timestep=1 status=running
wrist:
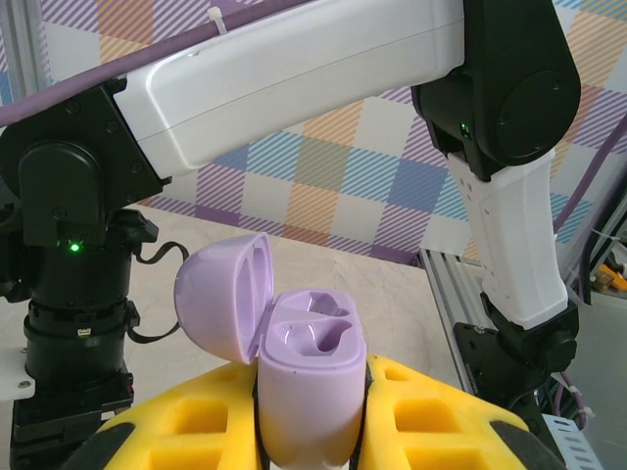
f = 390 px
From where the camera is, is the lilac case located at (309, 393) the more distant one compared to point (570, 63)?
Nope
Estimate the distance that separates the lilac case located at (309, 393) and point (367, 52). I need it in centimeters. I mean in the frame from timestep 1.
18.2 centimeters
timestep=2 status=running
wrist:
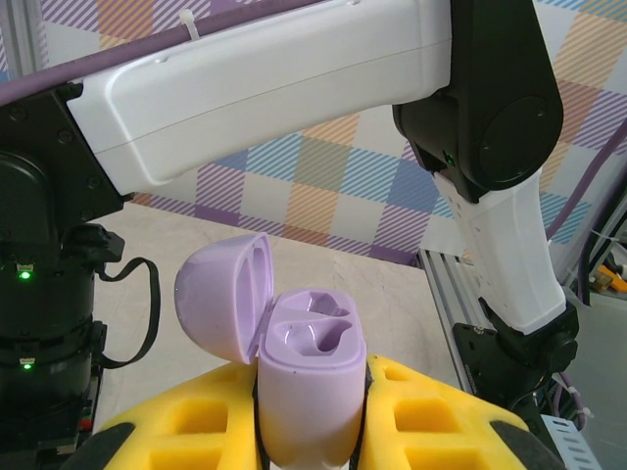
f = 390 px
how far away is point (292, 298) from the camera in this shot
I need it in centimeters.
8.9 centimeters
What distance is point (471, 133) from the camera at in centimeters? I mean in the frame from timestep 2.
20.5 centimeters
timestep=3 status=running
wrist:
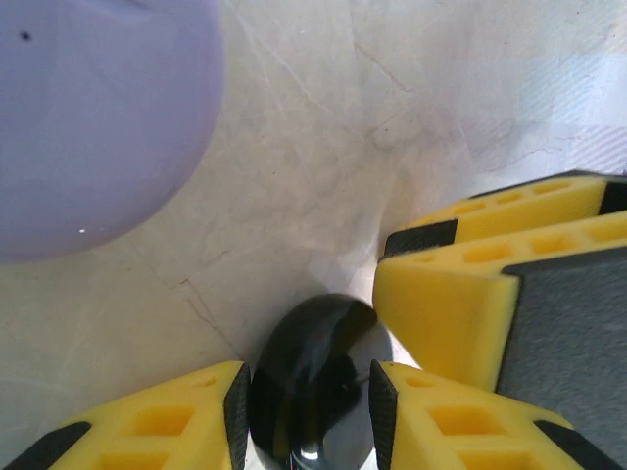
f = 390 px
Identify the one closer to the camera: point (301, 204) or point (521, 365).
Point (521, 365)
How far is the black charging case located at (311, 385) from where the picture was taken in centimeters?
8.5 centimeters
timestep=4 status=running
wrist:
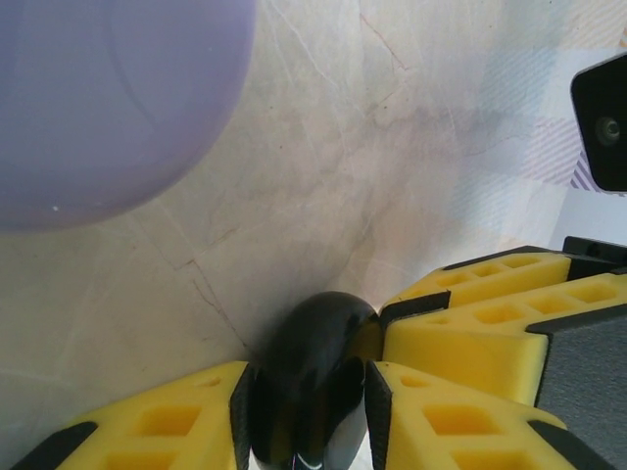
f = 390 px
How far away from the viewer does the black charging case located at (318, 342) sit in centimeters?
8.8 centimeters
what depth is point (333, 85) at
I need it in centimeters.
8.9 centimeters
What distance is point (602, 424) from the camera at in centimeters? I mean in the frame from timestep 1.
45.7 centimeters
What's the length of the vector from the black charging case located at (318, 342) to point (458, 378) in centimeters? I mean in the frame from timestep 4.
3.5 centimeters
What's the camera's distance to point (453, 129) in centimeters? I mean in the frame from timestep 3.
13.7 centimeters
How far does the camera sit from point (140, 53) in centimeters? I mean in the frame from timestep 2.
17.7 centimeters
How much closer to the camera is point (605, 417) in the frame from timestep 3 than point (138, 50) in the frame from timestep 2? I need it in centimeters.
10.4 centimeters
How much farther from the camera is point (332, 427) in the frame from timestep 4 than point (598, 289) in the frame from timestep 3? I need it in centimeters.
2.4 centimeters
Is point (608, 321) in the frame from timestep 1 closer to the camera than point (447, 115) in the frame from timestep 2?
Nope
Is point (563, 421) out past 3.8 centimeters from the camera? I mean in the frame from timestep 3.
Yep
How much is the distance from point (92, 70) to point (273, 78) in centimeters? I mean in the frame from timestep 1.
8.6 centimeters
